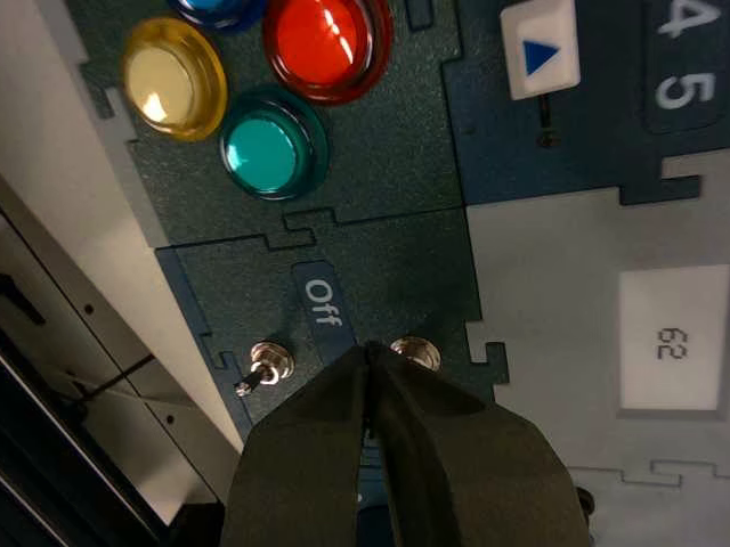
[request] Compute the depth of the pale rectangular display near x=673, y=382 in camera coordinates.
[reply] about 14.5 centimetres
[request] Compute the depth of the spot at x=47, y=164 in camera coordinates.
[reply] about 27.2 centimetres
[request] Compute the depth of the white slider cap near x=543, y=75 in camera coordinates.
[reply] about 10.1 centimetres
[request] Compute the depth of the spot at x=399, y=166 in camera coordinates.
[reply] about 13.3 centimetres
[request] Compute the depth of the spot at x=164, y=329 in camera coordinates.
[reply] about 31.3 centimetres
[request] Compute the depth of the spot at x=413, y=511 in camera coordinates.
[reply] about 10.2 centimetres
